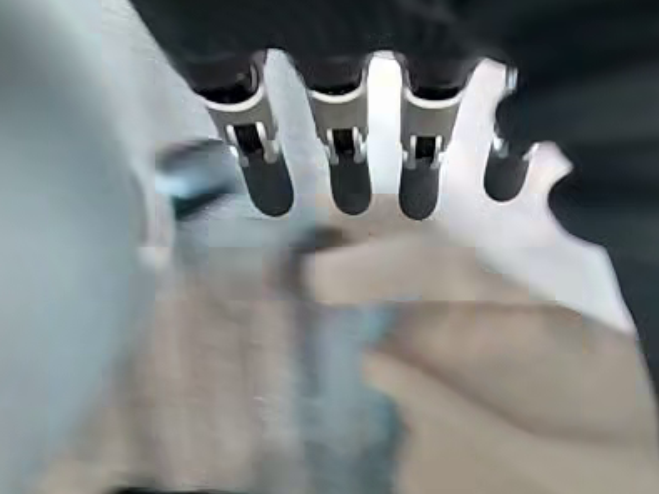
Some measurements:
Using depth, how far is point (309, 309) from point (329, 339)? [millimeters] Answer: 45 millimeters.
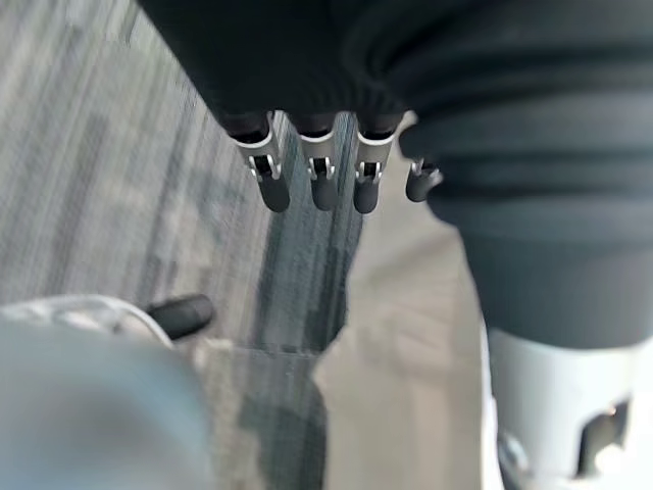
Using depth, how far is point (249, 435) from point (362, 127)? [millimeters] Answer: 616 millimeters.
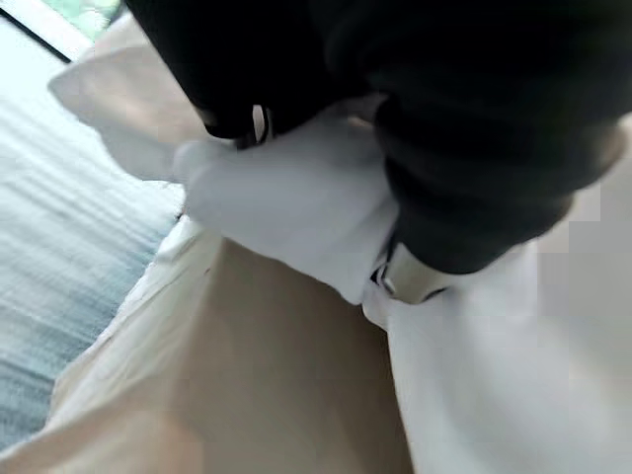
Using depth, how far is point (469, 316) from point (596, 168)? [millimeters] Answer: 76 millimeters.
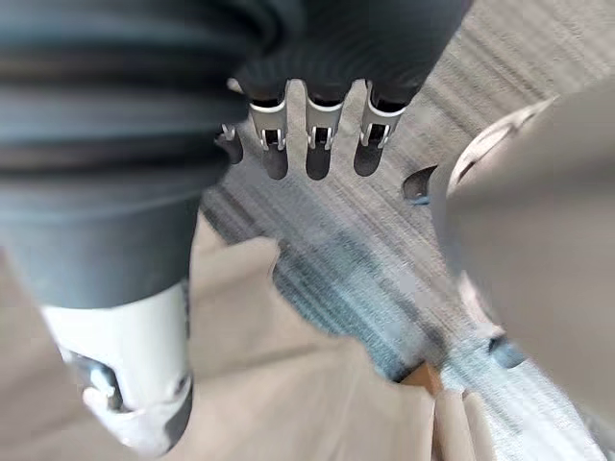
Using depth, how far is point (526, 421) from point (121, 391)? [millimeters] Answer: 730 millimeters.
